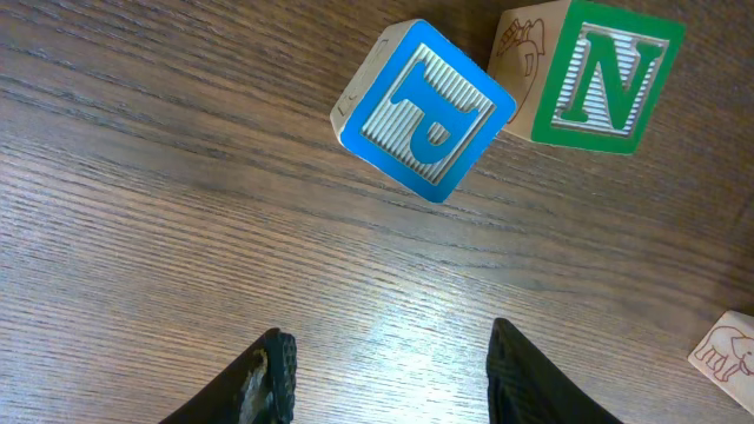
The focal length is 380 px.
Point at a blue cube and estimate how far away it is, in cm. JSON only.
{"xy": [422, 111], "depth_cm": 8.2}
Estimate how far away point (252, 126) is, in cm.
10.6
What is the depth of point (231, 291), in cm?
12.5
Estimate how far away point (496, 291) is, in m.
0.14
